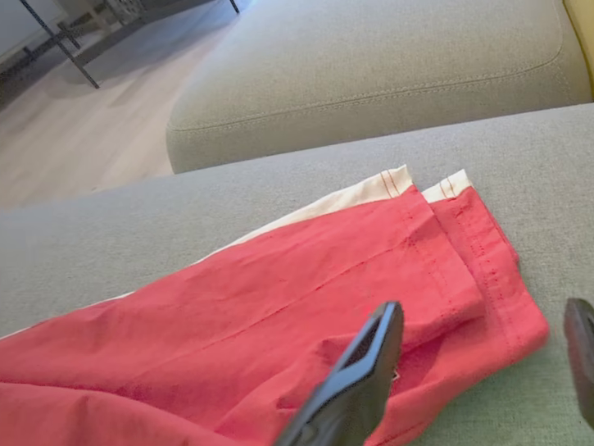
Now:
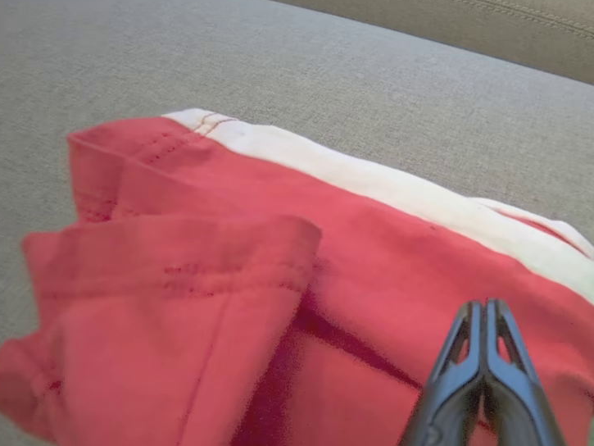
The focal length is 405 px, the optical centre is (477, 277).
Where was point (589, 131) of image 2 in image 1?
[437, 160]
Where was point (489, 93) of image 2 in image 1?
[354, 166]
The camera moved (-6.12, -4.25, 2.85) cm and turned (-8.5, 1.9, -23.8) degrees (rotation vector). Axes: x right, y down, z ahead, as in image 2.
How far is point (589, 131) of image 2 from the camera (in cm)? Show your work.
In image 1: (437, 160)
Lens distortion: small
With the camera's turn undone = (437, 160) rotated by (8.5, -1.9, 23.8) degrees = (488, 83)
Parallax in x = 488 - 589 = -101 px
Pixels from centre = 488 - 477 = 11 px
Depth = (focal length * move right - pixels from centre * move ahead) / parallax = (405 * (-6.12) - 11 * 2.85) / (-101) = (-2478.6 - 31.35) / (-101) = -2509.95 / (-101) = 24.9 cm
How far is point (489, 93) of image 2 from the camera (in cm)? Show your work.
In image 1: (354, 166)
Lens distortion: small
With the camera's turn undone = (354, 166) rotated by (8.5, -1.9, 23.8) degrees = (404, 51)
Parallax in x = 404 - 489 = -85 px
Pixels from centre = 404 - 477 = -73 px
Depth = (focal length * move right - pixels from centre * move ahead) / parallax = (405 * (-6.12) - (-73) * 2.85) / (-85) = (-2478.6 - (-208.05)) / (-85) = -2270.55 / (-85) = 26.7 cm
